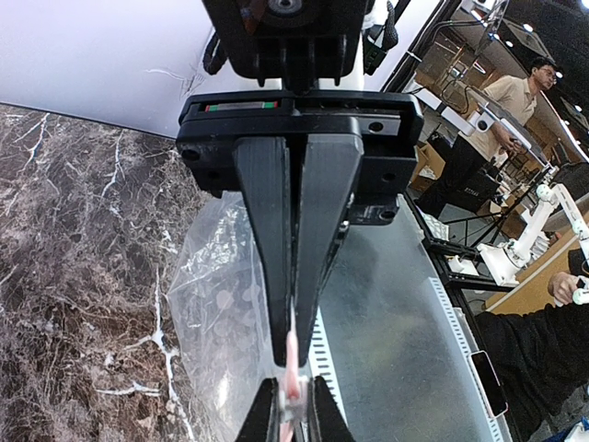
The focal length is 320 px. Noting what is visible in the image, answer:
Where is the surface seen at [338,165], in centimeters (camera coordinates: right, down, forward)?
(1.7, -1.9, 10.4)

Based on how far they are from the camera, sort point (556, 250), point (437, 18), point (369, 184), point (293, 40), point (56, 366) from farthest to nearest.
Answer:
point (556, 250)
point (437, 18)
point (56, 366)
point (369, 184)
point (293, 40)

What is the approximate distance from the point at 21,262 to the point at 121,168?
24.3 cm

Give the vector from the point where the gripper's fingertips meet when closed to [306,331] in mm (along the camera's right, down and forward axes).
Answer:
(4, -19, 6)

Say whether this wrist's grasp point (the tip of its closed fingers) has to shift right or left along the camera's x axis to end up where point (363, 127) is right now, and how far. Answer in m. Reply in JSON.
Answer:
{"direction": "right", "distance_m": 0.029}

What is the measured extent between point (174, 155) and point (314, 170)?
53.1 centimetres

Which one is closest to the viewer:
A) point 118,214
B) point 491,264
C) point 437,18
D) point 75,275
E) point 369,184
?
point 369,184

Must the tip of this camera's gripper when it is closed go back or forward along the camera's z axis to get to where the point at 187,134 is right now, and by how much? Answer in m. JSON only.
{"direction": "forward", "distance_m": 0.021}

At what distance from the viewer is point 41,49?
448 mm

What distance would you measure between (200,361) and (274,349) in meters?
0.286

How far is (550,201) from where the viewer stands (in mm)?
691

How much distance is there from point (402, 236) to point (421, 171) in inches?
104.65

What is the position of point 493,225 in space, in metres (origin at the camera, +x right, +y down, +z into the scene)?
(2.666, 0.035, 3.472)

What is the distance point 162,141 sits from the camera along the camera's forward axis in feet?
1.923

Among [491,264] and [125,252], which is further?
[491,264]

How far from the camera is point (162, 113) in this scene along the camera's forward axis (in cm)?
63.5

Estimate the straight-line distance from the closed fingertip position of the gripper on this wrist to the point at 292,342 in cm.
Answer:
1.7

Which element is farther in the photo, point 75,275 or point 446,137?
point 446,137

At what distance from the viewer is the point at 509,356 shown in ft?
2.280

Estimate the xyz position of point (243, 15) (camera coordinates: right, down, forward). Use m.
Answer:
(-0.010, -0.049, 0.064)

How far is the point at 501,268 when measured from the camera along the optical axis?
79.2cm

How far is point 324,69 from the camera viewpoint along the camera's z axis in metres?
0.084

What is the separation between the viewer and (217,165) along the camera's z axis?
0.423ft

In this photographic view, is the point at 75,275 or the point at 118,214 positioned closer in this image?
the point at 75,275

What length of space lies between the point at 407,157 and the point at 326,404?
10.2 cm

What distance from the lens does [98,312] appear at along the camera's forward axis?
12.51 inches

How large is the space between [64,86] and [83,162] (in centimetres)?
24.3
